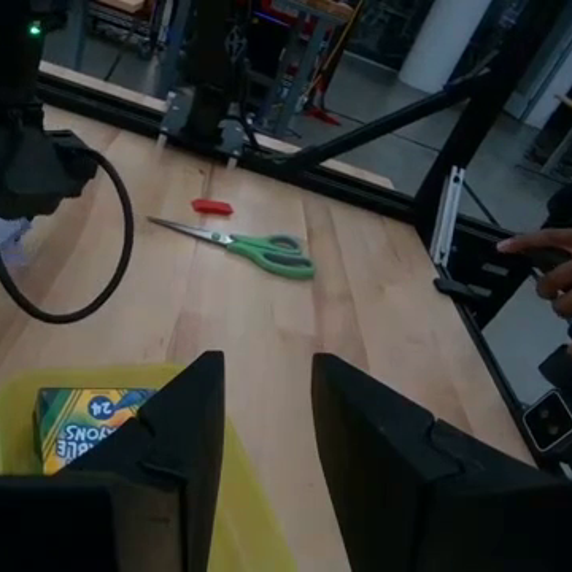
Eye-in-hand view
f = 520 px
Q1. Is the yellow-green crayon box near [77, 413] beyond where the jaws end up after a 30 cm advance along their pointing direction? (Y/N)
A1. N

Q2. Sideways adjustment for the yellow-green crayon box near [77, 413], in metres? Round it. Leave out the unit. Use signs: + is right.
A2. -0.10

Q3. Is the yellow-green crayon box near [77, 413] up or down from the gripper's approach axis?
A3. down

